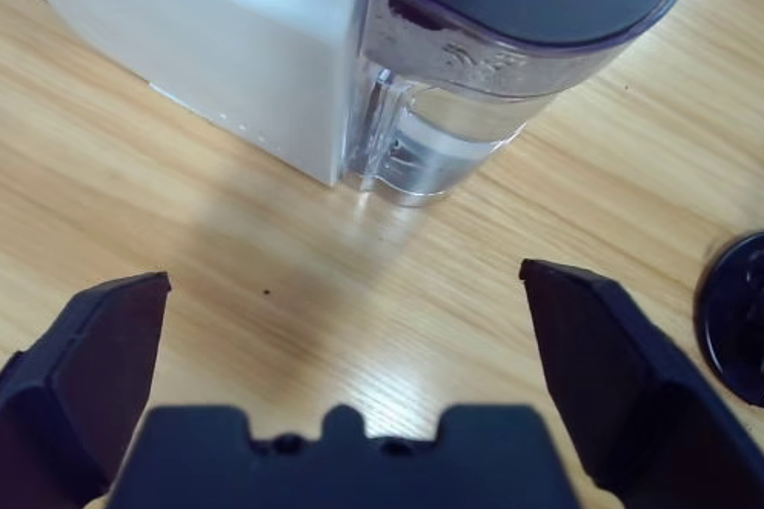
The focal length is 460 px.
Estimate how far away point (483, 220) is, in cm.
27.7
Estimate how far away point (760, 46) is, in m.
0.29
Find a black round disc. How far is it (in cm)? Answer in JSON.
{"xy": [760, 314], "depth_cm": 27.0}
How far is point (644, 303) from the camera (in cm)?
27.9
